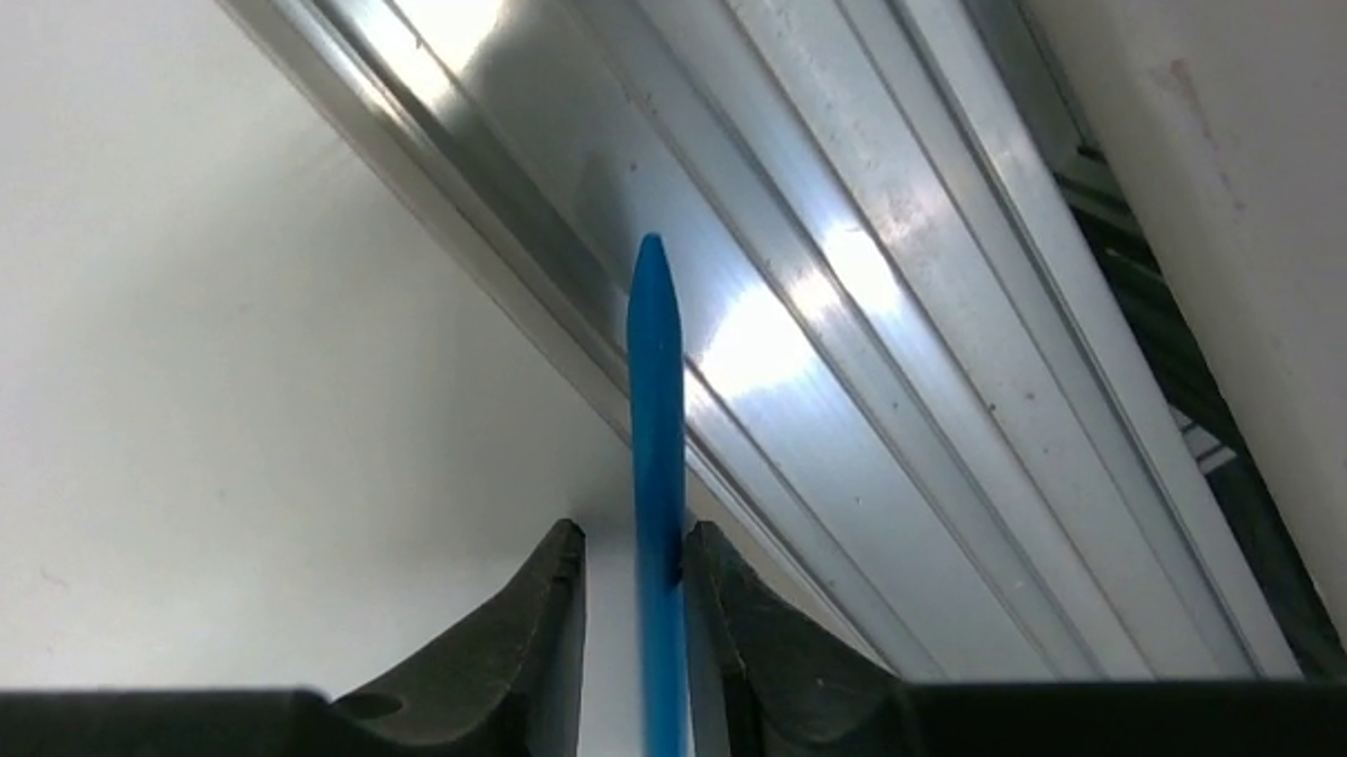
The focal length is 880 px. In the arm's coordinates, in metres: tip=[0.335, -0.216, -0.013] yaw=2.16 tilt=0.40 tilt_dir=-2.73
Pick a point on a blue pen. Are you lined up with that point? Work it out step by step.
Blue pen: pixel (651, 326)
Where the gripper would land: (633, 541)
Error right in the image ≈ 0.004 m
Error up in the image ≈ 0.037 m
Image right, in the arm's axes = (cos(yaw), sin(yaw)) = (cos(2.16), sin(2.16)) = (-0.556, 0.831)
Image up, in the arm's axes = (-sin(yaw), cos(yaw)) = (-0.831, -0.556)
Move = error right · image right + error up · image up = 0.004 · (-0.556, 0.831) + 0.037 · (-0.831, -0.556) = (-0.033, -0.017) m
Target = tip + move = (0.335, -0.216) + (-0.033, -0.017) = (0.302, -0.233) m
Length of the move = √((-0.033)² + (-0.017)²) = 0.037 m
Lined up (within 0.02 m)? 0.037 ≥ 0.02, so no
